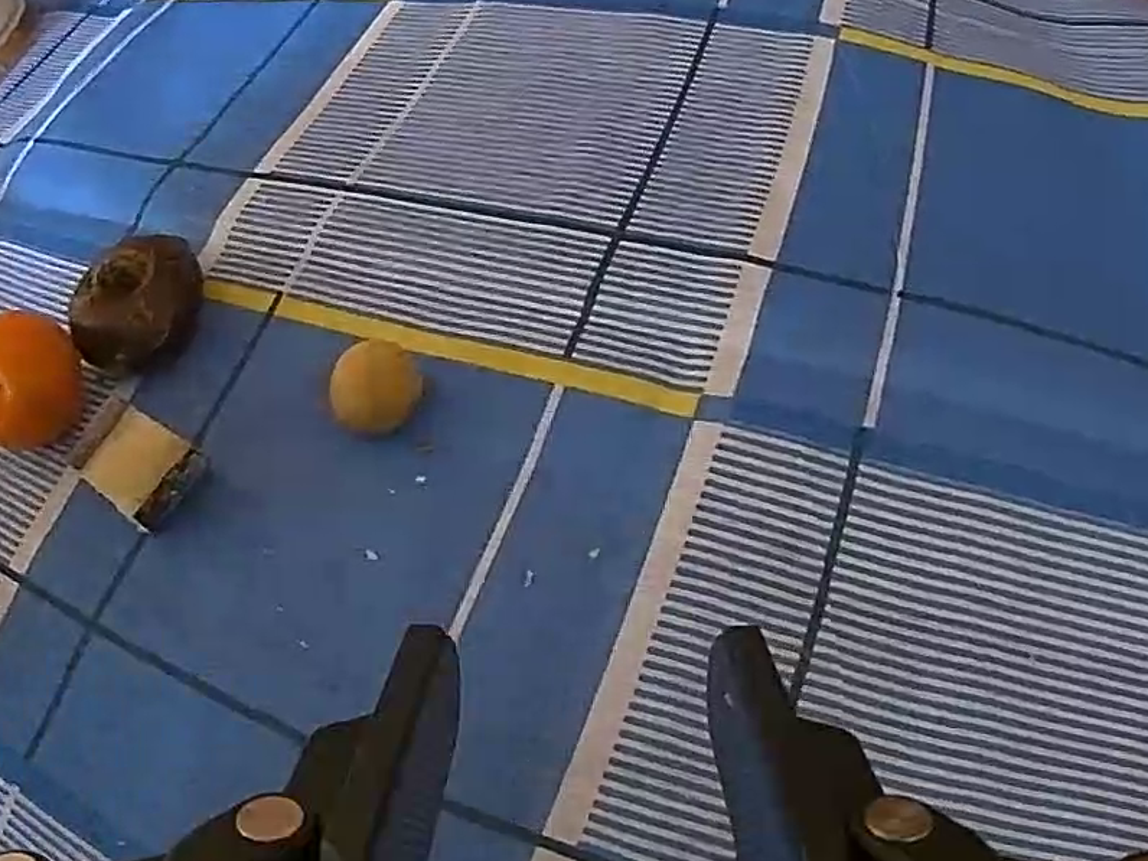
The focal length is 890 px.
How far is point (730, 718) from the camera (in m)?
0.10
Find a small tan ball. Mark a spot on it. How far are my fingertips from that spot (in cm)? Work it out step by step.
Where the fingertips would meet: at (589, 657), depth: about 12.9 cm
Small tan ball: at (371, 385), depth: about 21.8 cm
Forward = object depth - fingertip depth = 21.8 - 12.9 = 8.9 cm
Right of the fingertips: about -5.4 cm
Down from the fingertips: about -4.3 cm
Straight-line distance = sqrt(forward^2 + right^2 + down^2) = sqrt(8.9^2 + (-5.4)^2 + (-4.3)^2) = 11.3 cm
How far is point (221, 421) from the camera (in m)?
0.24
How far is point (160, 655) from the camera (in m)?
0.20
